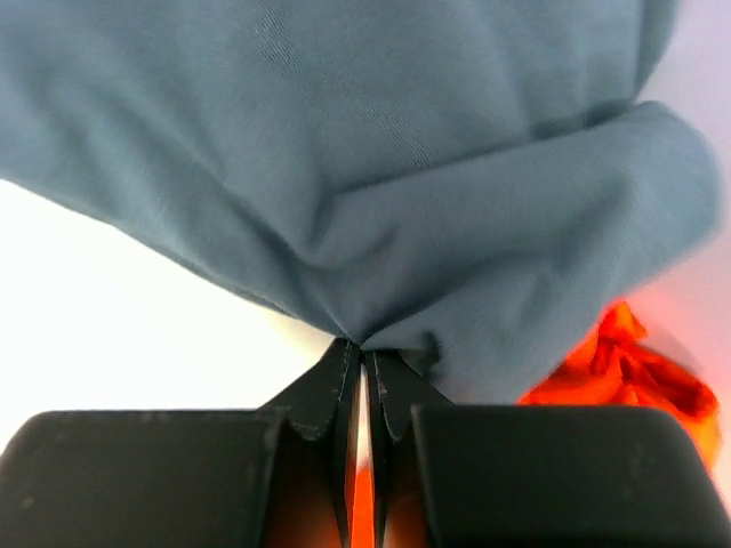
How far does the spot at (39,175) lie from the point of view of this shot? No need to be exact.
12 centimetres
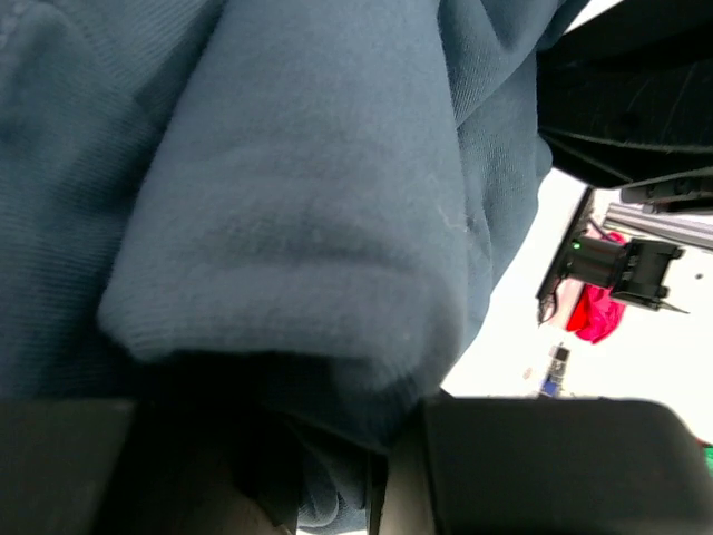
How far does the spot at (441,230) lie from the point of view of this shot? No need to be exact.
8 centimetres
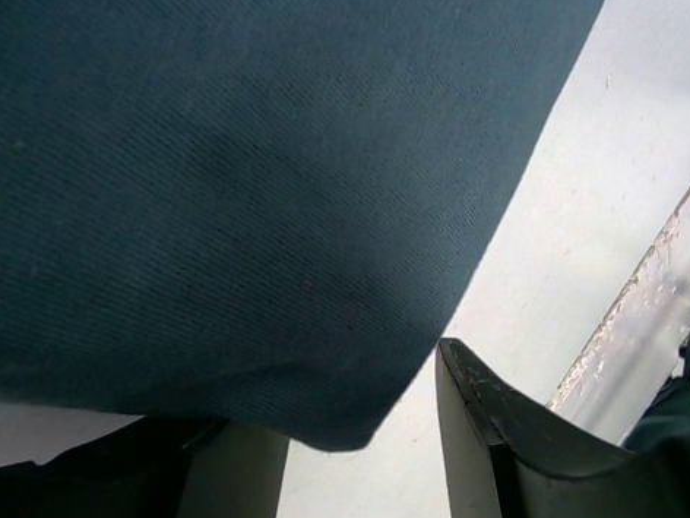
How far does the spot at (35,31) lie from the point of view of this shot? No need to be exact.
6 centimetres
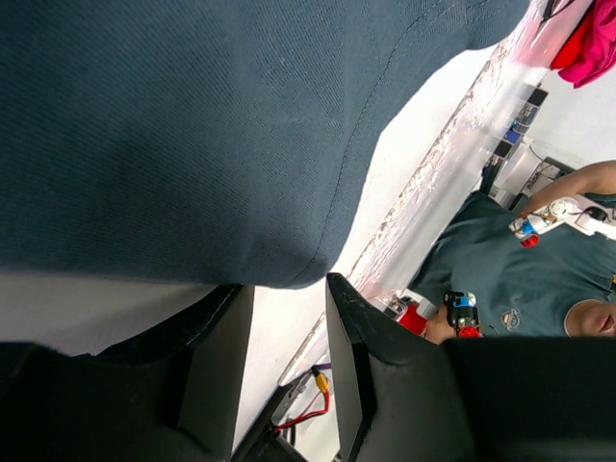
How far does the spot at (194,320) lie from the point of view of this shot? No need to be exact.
9 centimetres
